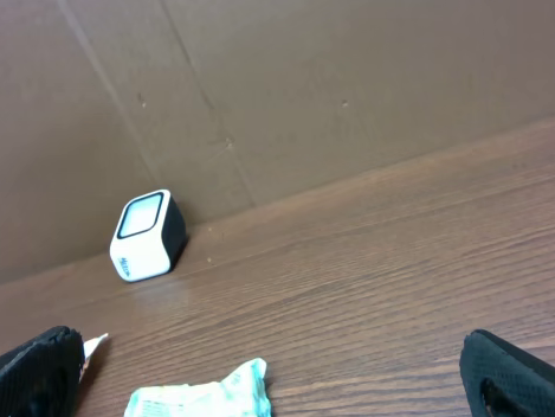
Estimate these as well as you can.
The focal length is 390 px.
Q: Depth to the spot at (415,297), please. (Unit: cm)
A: 34.6 cm.
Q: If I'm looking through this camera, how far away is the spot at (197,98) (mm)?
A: 593 mm.
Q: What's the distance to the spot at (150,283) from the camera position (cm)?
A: 56.0 cm.
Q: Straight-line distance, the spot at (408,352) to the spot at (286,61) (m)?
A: 0.420 m.
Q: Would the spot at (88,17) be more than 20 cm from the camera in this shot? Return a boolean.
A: True
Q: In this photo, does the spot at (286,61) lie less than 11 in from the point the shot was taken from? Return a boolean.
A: False
